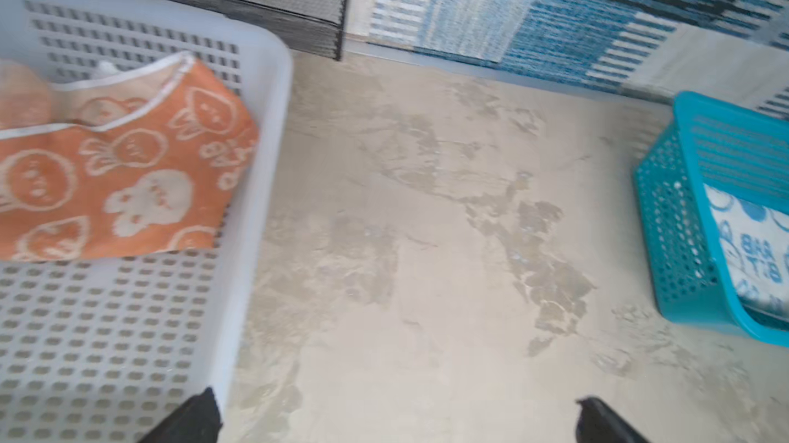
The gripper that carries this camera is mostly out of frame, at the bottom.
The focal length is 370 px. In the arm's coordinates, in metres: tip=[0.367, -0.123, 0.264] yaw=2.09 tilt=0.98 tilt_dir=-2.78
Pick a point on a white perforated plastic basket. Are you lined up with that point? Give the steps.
White perforated plastic basket: pixel (255, 232)
Spot straight below the gripper: (324, 424)
Error right in the picture ~ -0.062 m
Error up in the picture ~ 0.106 m
Picture right, in the arm's axes = (cos(yaw), sin(yaw)) = (cos(2.09), sin(2.09)) = (-0.496, 0.868)
Picture up, in the arm's axes = (-sin(yaw), cos(yaw)) = (-0.868, -0.496)
Move = error right * picture right + error up * picture up = -0.062 * (-0.496, 0.868) + 0.106 * (-0.868, -0.496) = (-0.061, -0.106) m
Target = tip + move = (0.367, -0.123) + (-0.061, -0.106) = (0.306, -0.229) m
Distance to move = sqrt((-0.061)**2 + (-0.106)**2) = 0.122 m
Lined up (within 0.02 m)? 0.122 >= 0.02, so no
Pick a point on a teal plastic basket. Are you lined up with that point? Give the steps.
Teal plastic basket: pixel (677, 232)
Spot straight below the gripper: (324, 424)
Error right in the picture ~ 0.360 m
Error up in the picture ~ 0.167 m
Picture right, in the arm's axes = (cos(yaw), sin(yaw)) = (cos(2.09), sin(2.09)) = (-0.496, 0.868)
Picture up, in the arm's axes = (-sin(yaw), cos(yaw)) = (-0.868, -0.496)
Move = error right * picture right + error up * picture up = 0.360 * (-0.496, 0.868) + 0.167 * (-0.868, -0.496) = (-0.324, 0.230) m
Target = tip + move = (0.367, -0.123) + (-0.324, 0.230) = (0.043, 0.107) m
Distance to move = sqrt((-0.324)**2 + 0.230**2) = 0.397 m
Lined up (within 0.02 m)? 0.397 >= 0.02, so no
